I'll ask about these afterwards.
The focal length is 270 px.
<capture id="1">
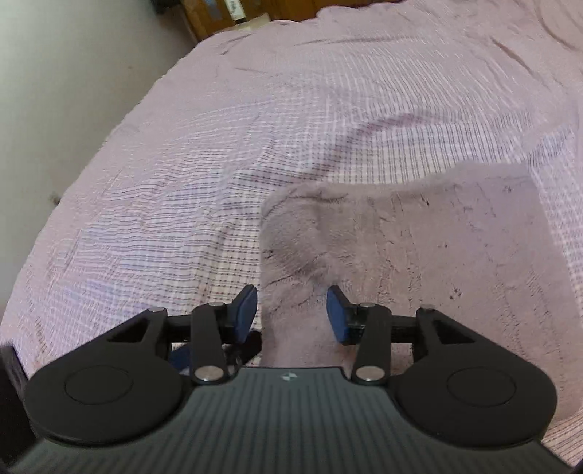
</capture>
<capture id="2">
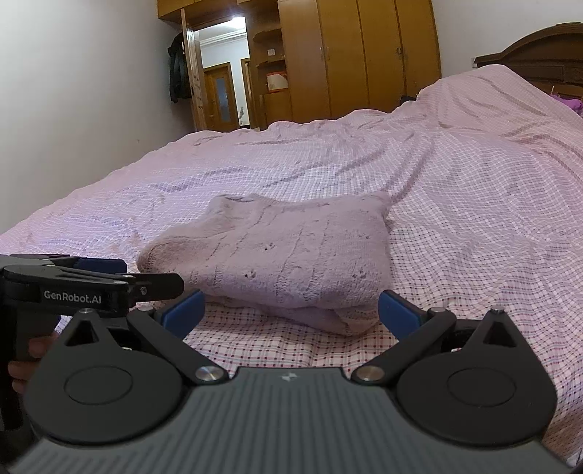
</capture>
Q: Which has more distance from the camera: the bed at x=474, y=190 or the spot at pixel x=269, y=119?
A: the spot at pixel x=269, y=119
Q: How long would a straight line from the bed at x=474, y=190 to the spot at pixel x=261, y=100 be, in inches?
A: 112.5 inches
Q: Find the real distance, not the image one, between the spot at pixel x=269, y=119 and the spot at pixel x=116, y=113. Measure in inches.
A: 63.7 inches
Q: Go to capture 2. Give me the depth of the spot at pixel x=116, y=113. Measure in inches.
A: 75.9 inches
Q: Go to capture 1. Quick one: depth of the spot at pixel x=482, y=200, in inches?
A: 8.0 inches
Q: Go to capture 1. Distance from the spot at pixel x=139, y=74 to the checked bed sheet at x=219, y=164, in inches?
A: 84.0 inches
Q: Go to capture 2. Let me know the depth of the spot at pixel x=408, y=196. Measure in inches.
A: 15.8 inches
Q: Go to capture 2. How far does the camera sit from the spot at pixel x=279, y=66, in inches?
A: 100.6 inches
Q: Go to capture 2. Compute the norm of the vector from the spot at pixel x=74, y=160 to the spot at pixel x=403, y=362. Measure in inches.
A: 95.9 inches
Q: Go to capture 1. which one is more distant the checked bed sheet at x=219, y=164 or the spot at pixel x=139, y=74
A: the spot at pixel x=139, y=74
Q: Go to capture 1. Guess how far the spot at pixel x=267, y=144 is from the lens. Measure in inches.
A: 12.7 inches
